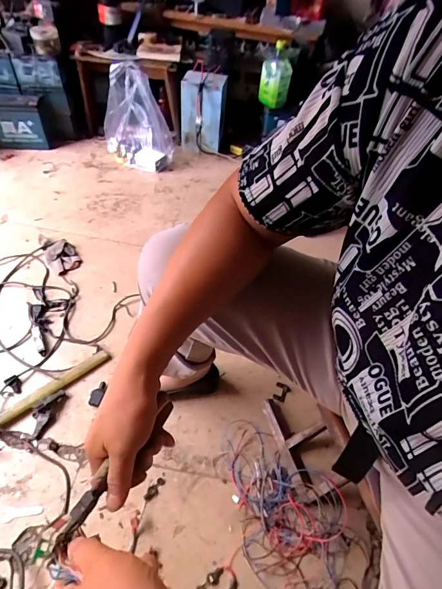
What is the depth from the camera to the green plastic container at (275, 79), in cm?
135.0
